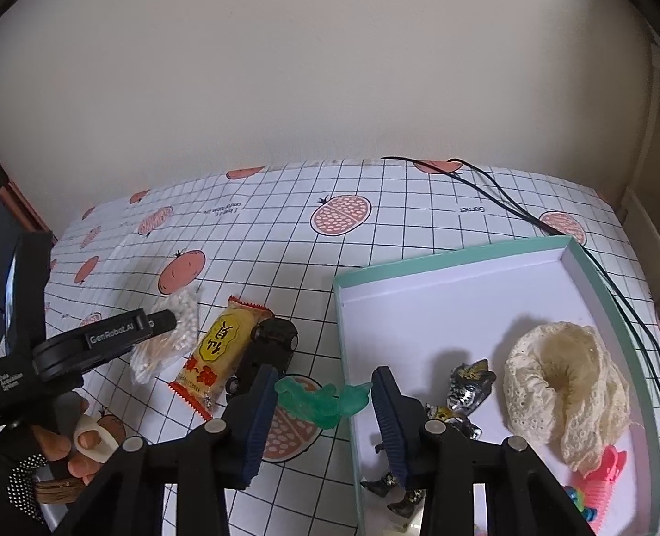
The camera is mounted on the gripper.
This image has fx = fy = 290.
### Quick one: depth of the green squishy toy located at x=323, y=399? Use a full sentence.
The range from the camera to the green squishy toy located at x=323, y=399 is 11.8 cm.

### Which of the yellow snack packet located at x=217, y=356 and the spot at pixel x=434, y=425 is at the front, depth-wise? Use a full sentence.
Out of the yellow snack packet located at x=217, y=356 and the spot at pixel x=434, y=425, closest to the camera is the spot at pixel x=434, y=425.

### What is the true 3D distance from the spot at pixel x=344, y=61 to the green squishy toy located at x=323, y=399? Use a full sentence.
From the spot at pixel x=344, y=61 to the green squishy toy located at x=323, y=399 it is 39.6 cm.

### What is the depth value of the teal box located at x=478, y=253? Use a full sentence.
The teal box located at x=478, y=253 lies at roughly 21.2 cm from the camera.

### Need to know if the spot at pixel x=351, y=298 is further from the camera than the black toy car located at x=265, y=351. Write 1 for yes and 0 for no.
1

